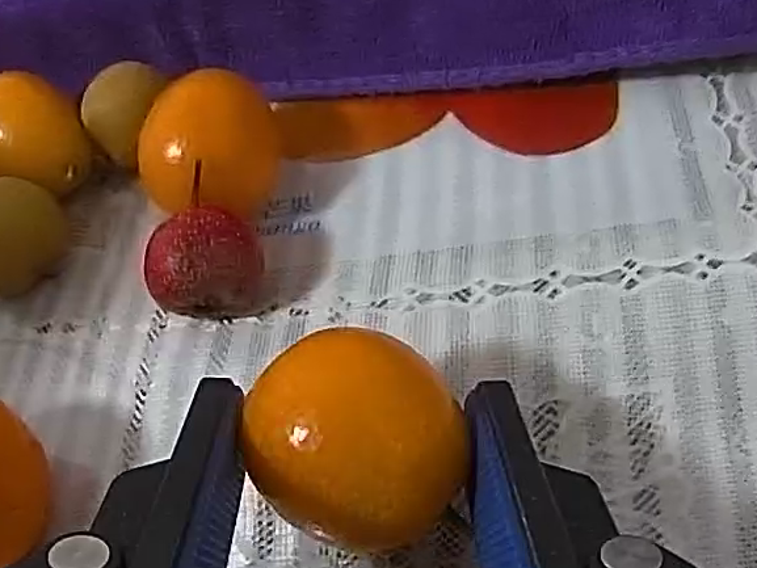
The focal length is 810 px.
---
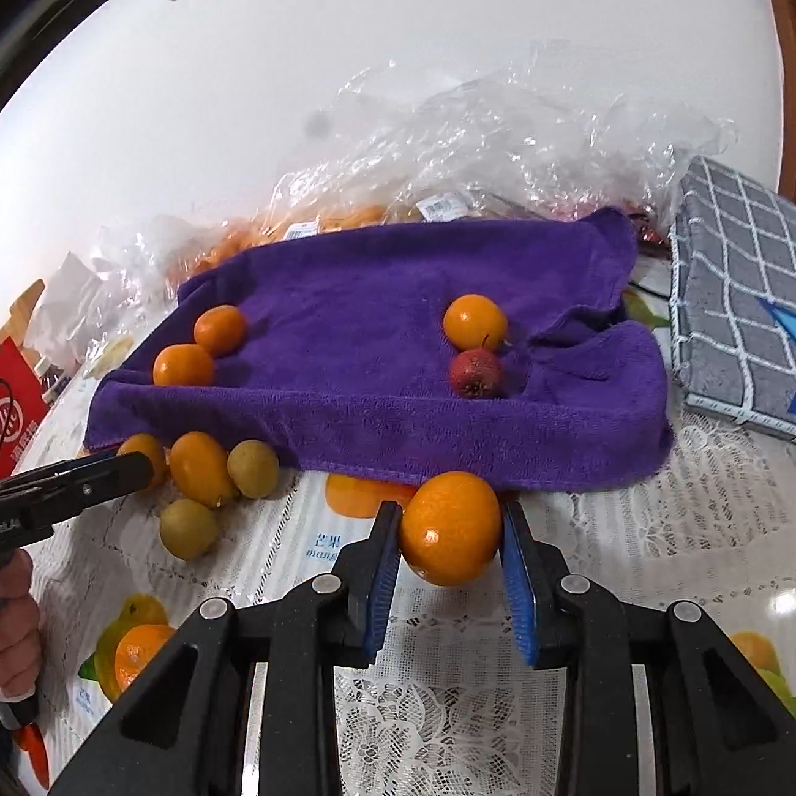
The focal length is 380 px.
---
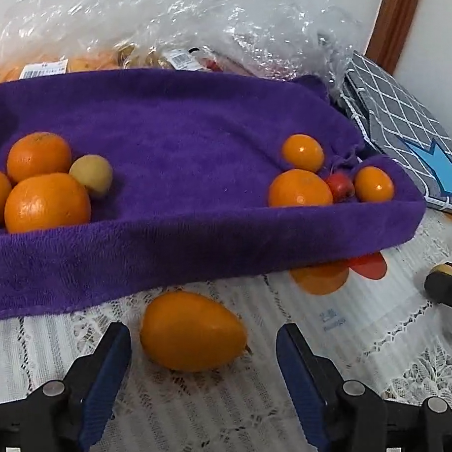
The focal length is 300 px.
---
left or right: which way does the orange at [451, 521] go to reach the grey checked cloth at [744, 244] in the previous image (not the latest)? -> right
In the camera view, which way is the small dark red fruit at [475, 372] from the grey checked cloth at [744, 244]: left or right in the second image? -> left
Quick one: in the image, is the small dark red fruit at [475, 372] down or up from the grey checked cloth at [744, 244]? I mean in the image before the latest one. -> down
